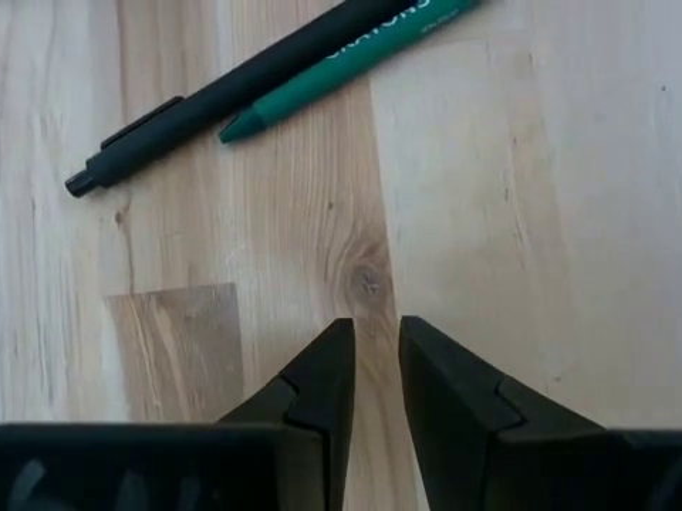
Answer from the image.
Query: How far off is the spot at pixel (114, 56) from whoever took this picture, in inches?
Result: 5.7
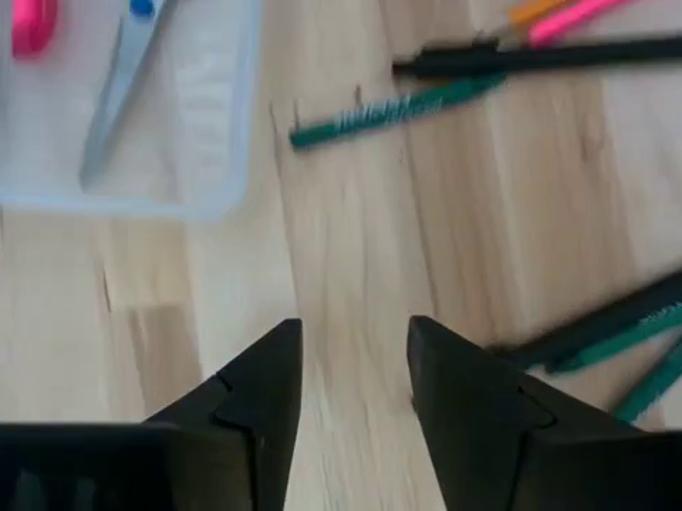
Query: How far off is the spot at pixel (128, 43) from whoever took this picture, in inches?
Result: 7.5
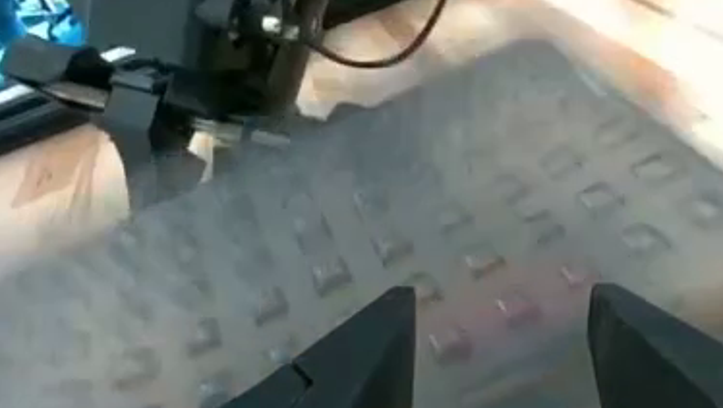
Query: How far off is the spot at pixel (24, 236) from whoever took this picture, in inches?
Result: 16.0
